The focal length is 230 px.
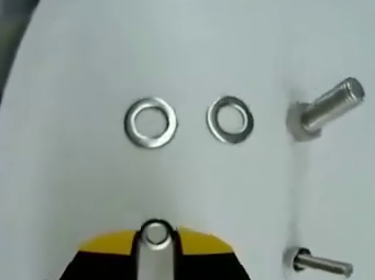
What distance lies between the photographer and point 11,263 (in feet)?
0.37

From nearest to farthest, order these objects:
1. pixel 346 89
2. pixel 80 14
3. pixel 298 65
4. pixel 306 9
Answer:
pixel 346 89, pixel 80 14, pixel 298 65, pixel 306 9

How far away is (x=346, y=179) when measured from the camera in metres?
0.17

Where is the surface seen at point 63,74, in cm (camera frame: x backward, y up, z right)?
(-15.4, 5.0, -9.3)

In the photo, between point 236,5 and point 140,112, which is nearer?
point 140,112

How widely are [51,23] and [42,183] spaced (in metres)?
0.14

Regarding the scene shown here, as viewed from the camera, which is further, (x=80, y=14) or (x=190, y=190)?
(x=80, y=14)

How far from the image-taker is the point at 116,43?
16.8 centimetres

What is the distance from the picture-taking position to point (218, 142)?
0.16 m

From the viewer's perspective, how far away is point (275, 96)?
0.589 feet

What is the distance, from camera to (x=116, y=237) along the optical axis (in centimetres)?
9.6

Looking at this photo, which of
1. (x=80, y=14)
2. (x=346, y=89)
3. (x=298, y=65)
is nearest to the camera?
(x=346, y=89)

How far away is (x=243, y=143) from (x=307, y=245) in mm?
99

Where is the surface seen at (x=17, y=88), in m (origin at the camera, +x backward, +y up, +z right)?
(-0.145, 0.040, -0.131)

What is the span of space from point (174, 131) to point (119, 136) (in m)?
0.04

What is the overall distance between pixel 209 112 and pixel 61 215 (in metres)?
0.12

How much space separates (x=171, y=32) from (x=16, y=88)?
0.14 meters

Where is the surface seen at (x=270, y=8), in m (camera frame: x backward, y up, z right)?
(-0.210, 0.137, 0.094)

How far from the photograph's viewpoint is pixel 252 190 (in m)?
0.16

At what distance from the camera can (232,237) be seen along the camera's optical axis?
0.479ft

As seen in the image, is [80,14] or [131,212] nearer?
[131,212]

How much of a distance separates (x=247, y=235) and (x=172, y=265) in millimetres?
54

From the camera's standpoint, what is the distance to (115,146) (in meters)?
0.15
